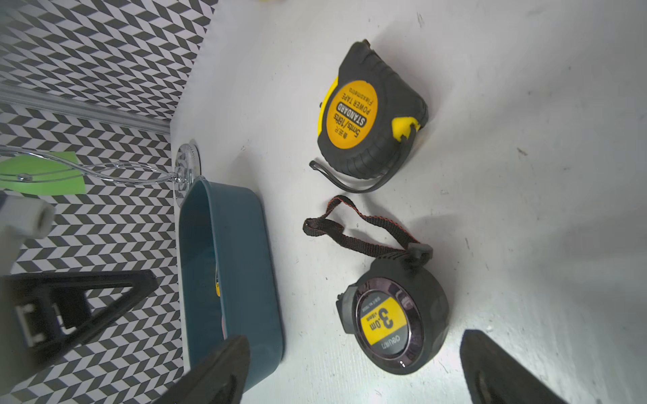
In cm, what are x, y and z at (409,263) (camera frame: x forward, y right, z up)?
(12.4, 3.9, -2.7)

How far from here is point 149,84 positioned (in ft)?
1.83

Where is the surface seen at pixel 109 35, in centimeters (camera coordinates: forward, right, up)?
(43.9, -44.4, 31.6)

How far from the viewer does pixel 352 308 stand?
0.464ft

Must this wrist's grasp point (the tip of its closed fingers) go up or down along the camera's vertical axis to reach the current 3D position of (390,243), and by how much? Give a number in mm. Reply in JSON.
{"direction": "up", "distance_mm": 28}

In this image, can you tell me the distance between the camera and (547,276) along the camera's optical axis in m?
0.11

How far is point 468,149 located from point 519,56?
4.6 cm

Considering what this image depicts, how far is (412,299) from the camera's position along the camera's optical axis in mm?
114

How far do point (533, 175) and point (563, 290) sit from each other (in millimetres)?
51

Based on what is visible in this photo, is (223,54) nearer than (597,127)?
No

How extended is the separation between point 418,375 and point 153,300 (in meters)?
0.74

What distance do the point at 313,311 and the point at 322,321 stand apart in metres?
0.01

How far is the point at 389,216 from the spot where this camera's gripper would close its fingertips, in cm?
8.9

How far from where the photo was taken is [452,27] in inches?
5.25

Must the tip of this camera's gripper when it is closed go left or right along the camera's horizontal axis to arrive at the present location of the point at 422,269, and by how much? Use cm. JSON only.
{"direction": "right", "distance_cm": 4.8}

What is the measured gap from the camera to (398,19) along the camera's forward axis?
0.517 feet

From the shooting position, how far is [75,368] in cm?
50.1

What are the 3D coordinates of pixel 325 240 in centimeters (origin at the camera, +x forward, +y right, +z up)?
(20.9, -1.1, -2.7)

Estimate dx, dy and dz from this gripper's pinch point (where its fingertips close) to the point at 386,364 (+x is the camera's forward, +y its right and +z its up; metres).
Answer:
(0.030, 0.026, -0.029)

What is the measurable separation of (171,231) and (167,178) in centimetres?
27.0

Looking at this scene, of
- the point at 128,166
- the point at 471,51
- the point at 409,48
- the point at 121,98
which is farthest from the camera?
the point at 128,166

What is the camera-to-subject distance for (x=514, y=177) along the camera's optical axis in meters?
0.11

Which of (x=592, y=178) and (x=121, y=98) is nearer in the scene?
(x=592, y=178)

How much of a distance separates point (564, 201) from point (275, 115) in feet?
0.86

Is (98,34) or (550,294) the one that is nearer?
(550,294)

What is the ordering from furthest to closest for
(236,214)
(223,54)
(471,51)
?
(223,54) > (236,214) > (471,51)

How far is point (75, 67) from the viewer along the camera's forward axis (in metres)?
0.48
